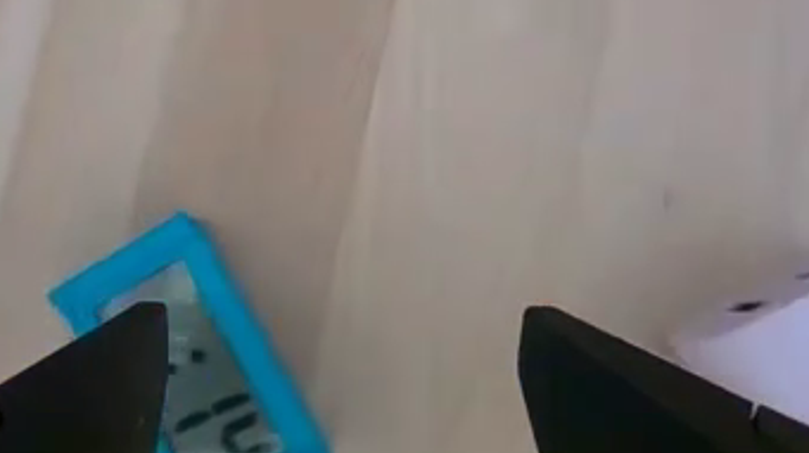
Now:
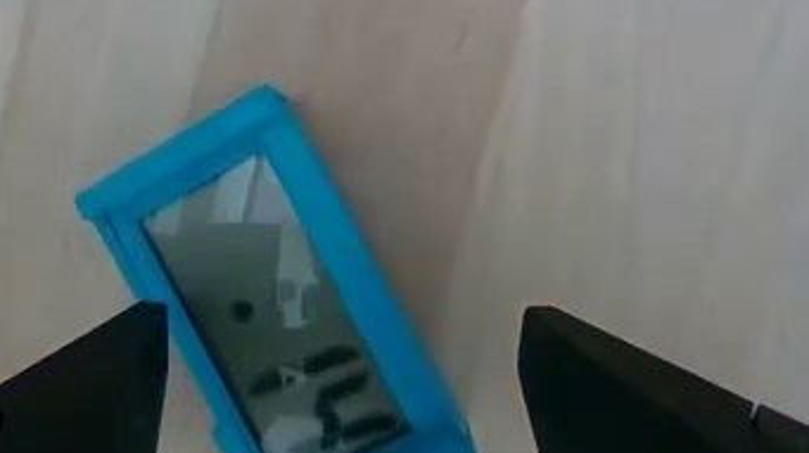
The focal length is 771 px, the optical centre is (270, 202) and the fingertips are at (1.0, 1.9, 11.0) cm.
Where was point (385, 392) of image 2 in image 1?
[269, 424]
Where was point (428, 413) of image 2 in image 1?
[299, 438]
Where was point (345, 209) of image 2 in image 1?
[238, 297]
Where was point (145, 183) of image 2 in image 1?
[98, 283]
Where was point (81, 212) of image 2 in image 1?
[52, 303]
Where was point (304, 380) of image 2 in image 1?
[214, 419]
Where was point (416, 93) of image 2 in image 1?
[286, 214]
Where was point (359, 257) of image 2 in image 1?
[249, 330]
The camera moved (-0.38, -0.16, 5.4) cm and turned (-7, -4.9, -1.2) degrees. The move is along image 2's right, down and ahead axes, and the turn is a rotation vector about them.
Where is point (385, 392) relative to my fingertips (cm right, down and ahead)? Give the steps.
In image 1: (269, 424)
Lens distortion: small
Corrected for the turn = (269, 424) rotated by (7, 4.9, 1.2) degrees = (331, 326)
Parallax in y = 326 - 392 = -66 px
Pixels from centre = 326 - 202 = 124 px
Depth = (focal length * move down - pixels from centre * move ahead) / parallax = (771 * (-0.16) - 124 * 5.4) / (-66) = (-123.36 - 669.6) / (-66) = -792.96 / (-66) = 12.0 cm
Right of the camera = (x - centre x) * depth / focal length = (385 - 270) * 12.0 / 771 = 1.8 cm
Down from the camera = (y - centre y) * depth / focal length = (392 - 202) * 12.0 / 771 = 3.0 cm
Offset = (right, down, depth) - fingertips = (1.8, 3.0, 12.0) - (1.0, 1.9, 11.0) = (0.8, 1.1, 1.0) cm
Between the fingers? maybe
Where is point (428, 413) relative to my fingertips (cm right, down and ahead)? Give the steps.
In image 1: (299, 438)
Lens distortion: small
Corrected for the turn = (299, 438) rotated by (7, 4.9, 1.2) degrees = (360, 341)
Parallax in y = 341 - 413 = -72 px
Pixels from centre = 341 - 202 = 139 px
Depth = (focal length * move down - pixels from centre * move ahead) / parallax = (771 * (-0.16) - 139 * 5.4) / (-72) = (-123.36 - 750.6) / (-72) = -873.96 / (-72) = 12.1 cm
Right of the camera = (x - centre x) * depth / focal length = (428 - 270) * 12.1 / 771 = 2.5 cm
Down from the camera = (y - centre y) * depth / focal length = (413 - 202) * 12.1 / 771 = 3.3 cm
Offset = (right, down, depth) - fingertips = (2.5, 3.3, 12.1) - (1.0, 1.9, 11.0) = (1.5, 1.4, 1.1) cm
Between the fingers? maybe
